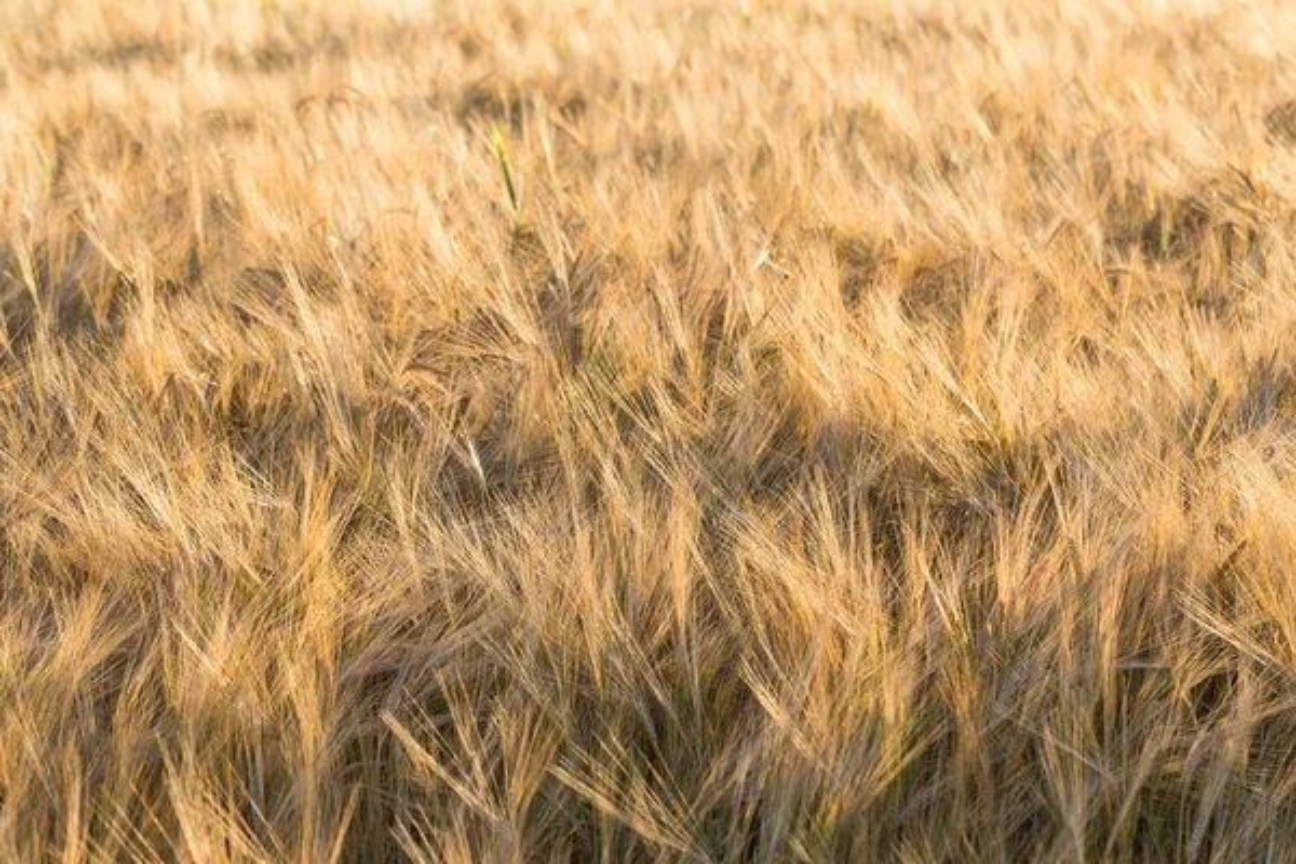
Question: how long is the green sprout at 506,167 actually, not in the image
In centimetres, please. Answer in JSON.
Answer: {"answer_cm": 12.0}

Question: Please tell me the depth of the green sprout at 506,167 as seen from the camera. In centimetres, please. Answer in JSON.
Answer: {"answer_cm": 262.2}

